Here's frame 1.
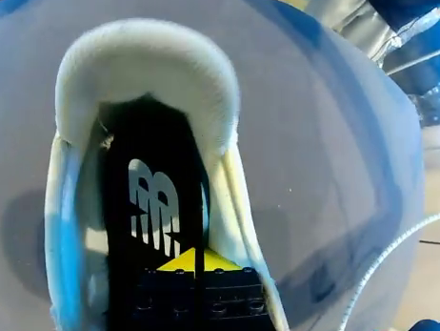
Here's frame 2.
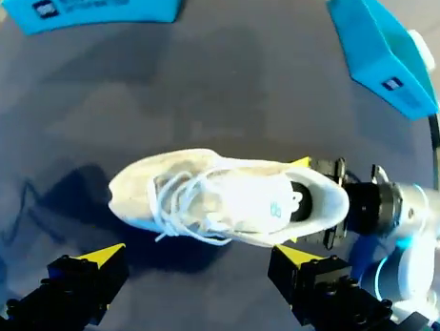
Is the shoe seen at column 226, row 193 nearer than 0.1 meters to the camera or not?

No.

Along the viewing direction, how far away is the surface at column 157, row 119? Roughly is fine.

0.28 meters.

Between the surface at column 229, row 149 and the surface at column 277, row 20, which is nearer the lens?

The surface at column 229, row 149.

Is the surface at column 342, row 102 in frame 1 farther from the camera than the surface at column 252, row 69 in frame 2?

No.

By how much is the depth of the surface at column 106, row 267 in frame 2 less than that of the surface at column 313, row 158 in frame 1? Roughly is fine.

0.13 meters.

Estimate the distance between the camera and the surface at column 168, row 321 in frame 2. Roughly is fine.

0.25 meters.

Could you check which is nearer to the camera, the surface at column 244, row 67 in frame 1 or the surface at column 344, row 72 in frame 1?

The surface at column 244, row 67 in frame 1.

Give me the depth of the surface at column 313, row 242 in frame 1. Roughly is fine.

0.19 meters.

